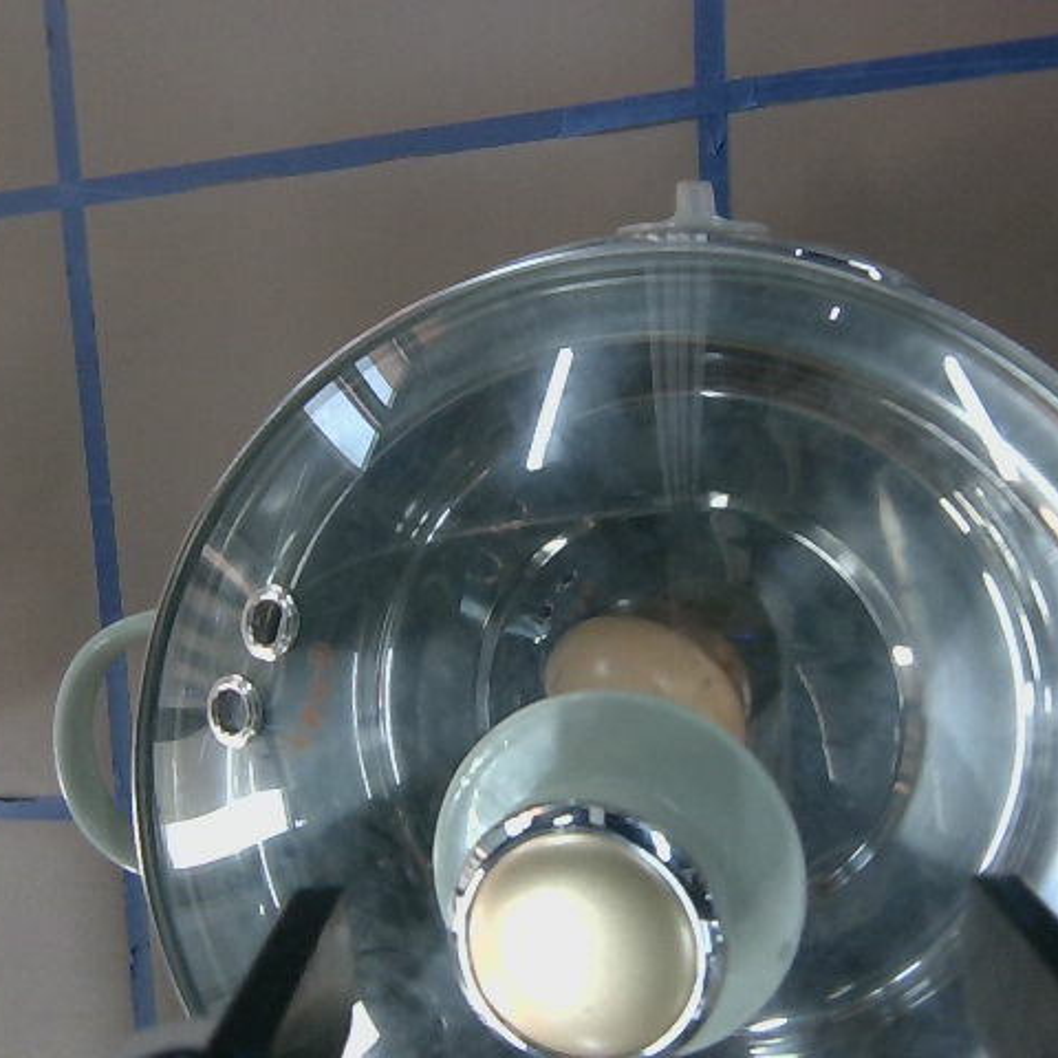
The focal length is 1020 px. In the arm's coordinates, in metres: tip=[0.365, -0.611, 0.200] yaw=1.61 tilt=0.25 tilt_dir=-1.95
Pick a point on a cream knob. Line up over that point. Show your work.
Cream knob: pixel (583, 946)
Where the gripper would land: (650, 905)
Gap right in the picture ≈ -0.009 m
Gap up in the picture ≈ -0.004 m
Picture right, in the arm's axes = (cos(yaw), sin(yaw)) = (cos(1.61), sin(1.61)) = (-0.039, 0.999)
Picture up, in the arm's axes = (-sin(yaw), cos(yaw)) = (-0.999, -0.039)
Move = gap right × picture right + gap up × picture up = -0.009 × (-0.039, 0.999) + (-0.004) × (-0.999, -0.039) = (0.004, -0.009) m
Goal = tip + move = (0.365, -0.611) + (0.004, -0.009) = (0.369, -0.620) m
Length of the move = √(0.004² + (-0.009)²) = 0.010 m
Lined up before moving (within 0.02 m)? 0.010 < 0.02, so yes
